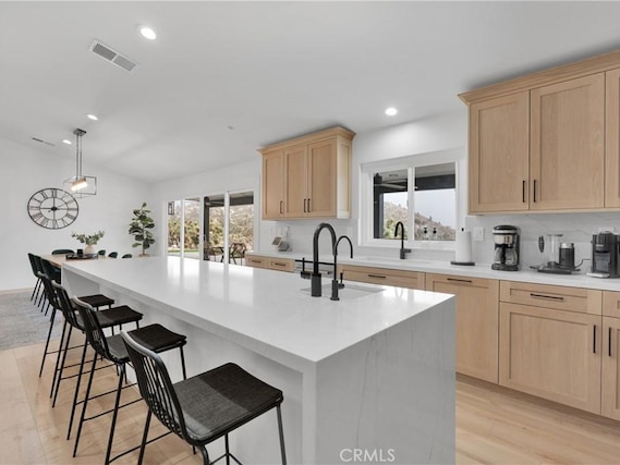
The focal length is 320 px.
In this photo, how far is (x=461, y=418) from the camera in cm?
216

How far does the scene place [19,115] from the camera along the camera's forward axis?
15.8 ft

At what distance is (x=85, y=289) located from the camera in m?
3.16

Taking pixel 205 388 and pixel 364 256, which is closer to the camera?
pixel 205 388

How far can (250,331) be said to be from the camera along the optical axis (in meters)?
1.05

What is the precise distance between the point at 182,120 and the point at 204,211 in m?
2.65

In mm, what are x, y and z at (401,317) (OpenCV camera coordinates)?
(339, 318, 1215)

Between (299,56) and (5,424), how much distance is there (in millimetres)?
3362

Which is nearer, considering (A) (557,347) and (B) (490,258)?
(A) (557,347)

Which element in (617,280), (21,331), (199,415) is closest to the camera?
(199,415)

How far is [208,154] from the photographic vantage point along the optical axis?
214 inches

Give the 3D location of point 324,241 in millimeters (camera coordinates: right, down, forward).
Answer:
(181, 117, 4326)

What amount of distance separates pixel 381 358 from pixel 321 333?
0.22 m

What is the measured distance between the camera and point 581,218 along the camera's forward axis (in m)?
2.57

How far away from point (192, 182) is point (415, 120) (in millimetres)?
5000

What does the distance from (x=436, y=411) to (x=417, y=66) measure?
2.44m

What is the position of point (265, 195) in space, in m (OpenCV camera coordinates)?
(-0.65, -0.54, 4.59)

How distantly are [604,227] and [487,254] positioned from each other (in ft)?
2.69

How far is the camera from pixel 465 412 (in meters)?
2.24

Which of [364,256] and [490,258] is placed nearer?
[490,258]

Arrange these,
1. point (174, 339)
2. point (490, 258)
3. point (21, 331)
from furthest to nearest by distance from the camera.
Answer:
point (21, 331) > point (490, 258) > point (174, 339)

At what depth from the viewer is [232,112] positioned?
384cm

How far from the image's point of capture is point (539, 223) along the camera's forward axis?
2.76m
